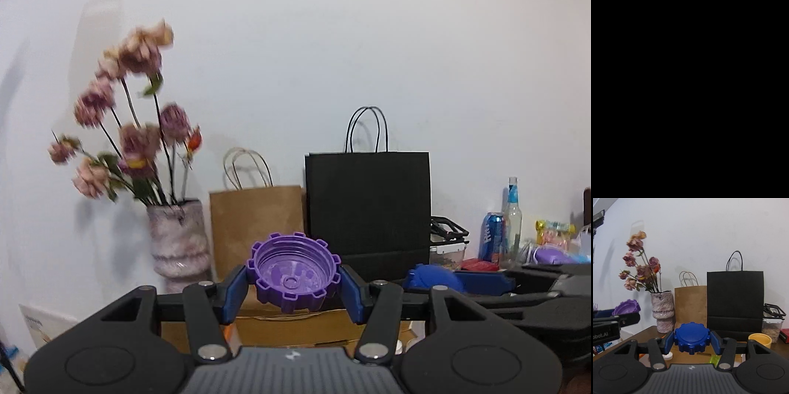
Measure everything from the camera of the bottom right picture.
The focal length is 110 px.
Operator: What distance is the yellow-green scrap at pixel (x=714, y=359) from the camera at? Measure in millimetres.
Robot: 331 millimetres
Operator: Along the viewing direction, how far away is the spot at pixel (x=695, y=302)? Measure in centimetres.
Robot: 57.2 centimetres
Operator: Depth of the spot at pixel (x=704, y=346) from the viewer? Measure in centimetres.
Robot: 12.4 centimetres
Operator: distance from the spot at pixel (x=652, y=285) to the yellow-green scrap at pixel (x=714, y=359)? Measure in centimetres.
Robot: 49.3 centimetres
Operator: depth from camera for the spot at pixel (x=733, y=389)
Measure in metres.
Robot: 0.034 metres
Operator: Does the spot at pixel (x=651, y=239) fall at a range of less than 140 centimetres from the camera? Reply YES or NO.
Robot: YES
